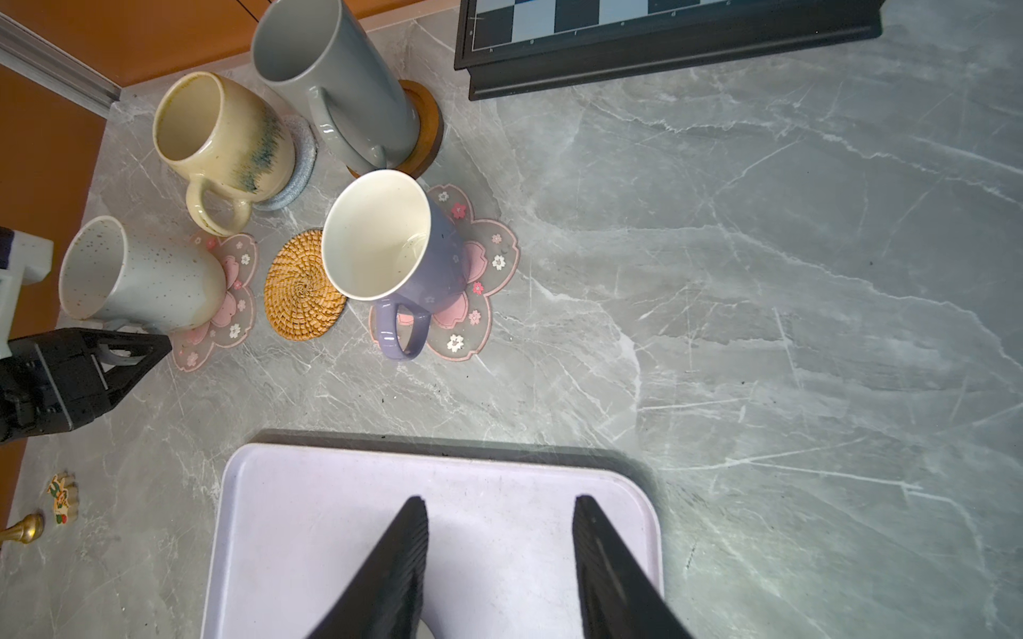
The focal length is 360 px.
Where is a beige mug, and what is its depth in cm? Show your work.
Location: (221, 138)
Endpoints: (185, 179), (264, 101)
Apparent size = sqrt((264 - 185)^2 + (179 - 101)^2) = 111 px
Real size ≈ 9.7 cm
Distance from the camera = focal length * real size / apparent size = 360 * 9.7 / 111 = 31.5 cm
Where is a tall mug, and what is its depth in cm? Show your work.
Location: (332, 73)
Endpoints: (297, 110), (379, 53)
Apparent size = sqrt((379 - 297)^2 + (110 - 53)^2) = 100 px
Real size ≈ 7.6 cm
Distance from the camera = focal length * real size / apparent size = 360 * 7.6 / 100 = 27.4 cm
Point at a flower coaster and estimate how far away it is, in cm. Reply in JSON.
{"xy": [487, 260], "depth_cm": 31.3}
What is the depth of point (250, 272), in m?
0.392
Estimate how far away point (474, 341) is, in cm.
30.4
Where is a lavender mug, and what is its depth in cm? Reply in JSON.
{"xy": [438, 266], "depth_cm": 24.9}
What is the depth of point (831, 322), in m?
0.235
